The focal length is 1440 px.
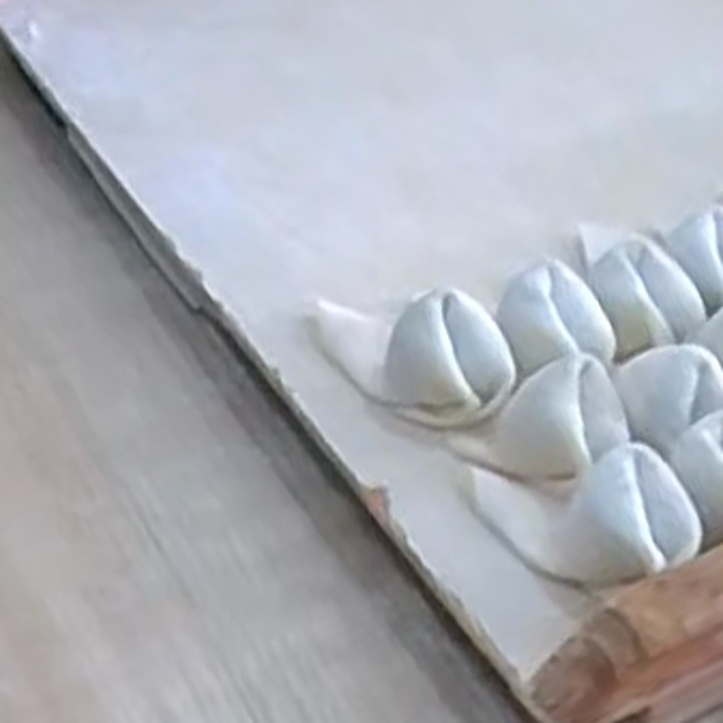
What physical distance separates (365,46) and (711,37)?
0.481 ft

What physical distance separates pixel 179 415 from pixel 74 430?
0.100 feet

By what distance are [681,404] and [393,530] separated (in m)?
0.08

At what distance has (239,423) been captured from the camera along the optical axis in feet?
1.39

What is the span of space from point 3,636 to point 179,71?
23.7cm

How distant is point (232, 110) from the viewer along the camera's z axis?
50.6 cm

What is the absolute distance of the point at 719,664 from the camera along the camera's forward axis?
356mm

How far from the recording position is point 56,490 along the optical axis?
39.8 cm

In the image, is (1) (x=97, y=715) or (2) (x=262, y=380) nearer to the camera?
(1) (x=97, y=715)

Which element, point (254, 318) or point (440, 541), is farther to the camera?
point (254, 318)

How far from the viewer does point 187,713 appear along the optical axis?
0.35m

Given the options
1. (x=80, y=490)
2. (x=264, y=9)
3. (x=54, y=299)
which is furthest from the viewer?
(x=264, y=9)

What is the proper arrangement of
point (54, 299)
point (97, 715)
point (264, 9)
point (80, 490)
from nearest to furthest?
point (97, 715), point (80, 490), point (54, 299), point (264, 9)

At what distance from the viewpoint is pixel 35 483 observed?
1.309 feet

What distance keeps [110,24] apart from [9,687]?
28.4 cm

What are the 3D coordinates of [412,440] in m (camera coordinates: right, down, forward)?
(0.014, 0.022, 0.405)

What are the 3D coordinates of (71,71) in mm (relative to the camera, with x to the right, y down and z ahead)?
(-107, -106, 520)

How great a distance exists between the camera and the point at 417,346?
40.0cm

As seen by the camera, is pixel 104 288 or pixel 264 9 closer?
pixel 104 288

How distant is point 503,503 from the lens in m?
0.38

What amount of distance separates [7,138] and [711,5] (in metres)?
0.30

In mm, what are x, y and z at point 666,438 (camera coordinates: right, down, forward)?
(78, 20, 381)

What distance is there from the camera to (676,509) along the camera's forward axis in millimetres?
359
